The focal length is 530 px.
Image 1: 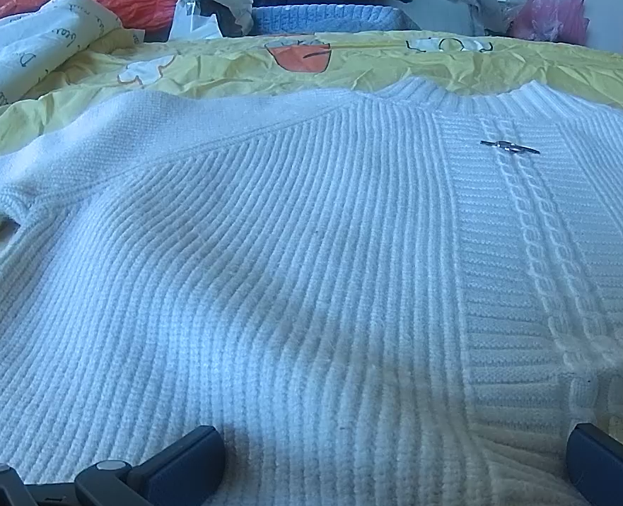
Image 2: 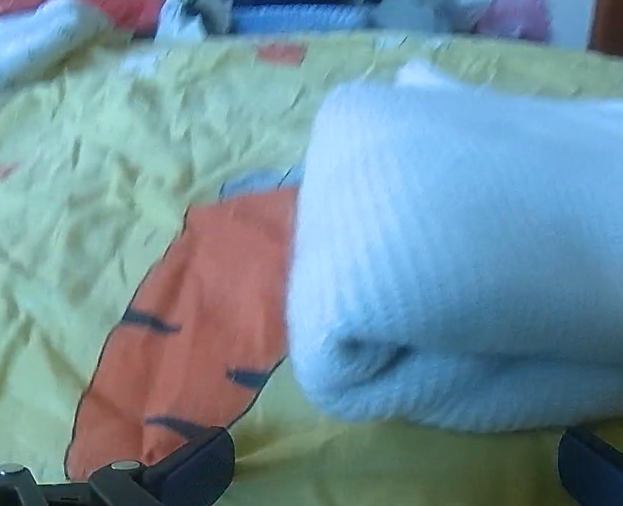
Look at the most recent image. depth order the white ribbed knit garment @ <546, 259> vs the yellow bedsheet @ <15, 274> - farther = the yellow bedsheet
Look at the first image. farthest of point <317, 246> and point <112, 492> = point <317, 246>
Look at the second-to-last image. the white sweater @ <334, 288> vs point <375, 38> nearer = the white sweater @ <334, 288>
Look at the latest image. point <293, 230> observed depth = 25.4 centimeters
